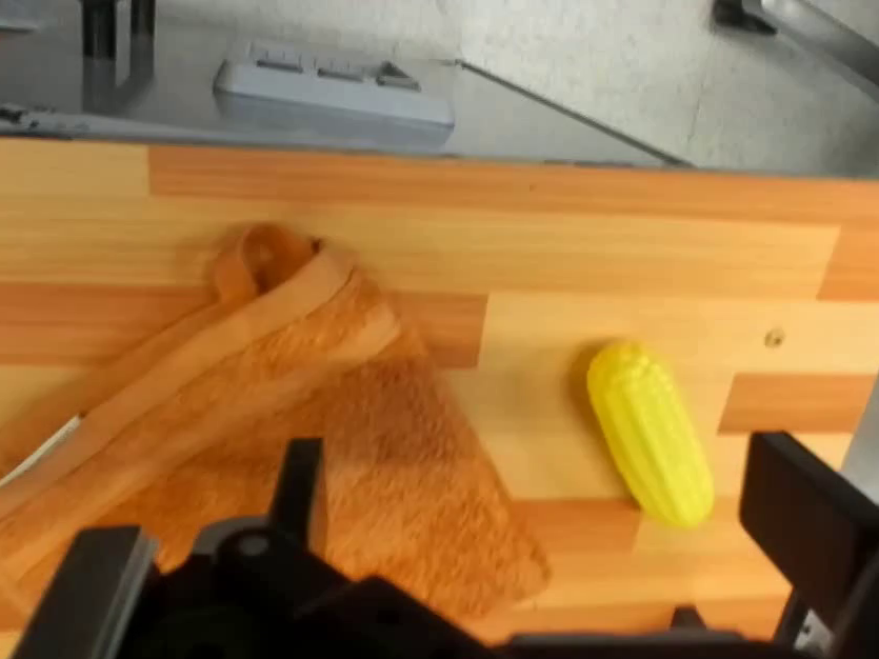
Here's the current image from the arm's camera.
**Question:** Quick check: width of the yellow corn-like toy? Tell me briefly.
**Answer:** To fit around the yellow corn-like toy, the fingers should spread 3.3 cm.

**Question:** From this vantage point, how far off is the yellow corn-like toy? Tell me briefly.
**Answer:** The z-distance from the camera to the yellow corn-like toy is 28.9 cm.

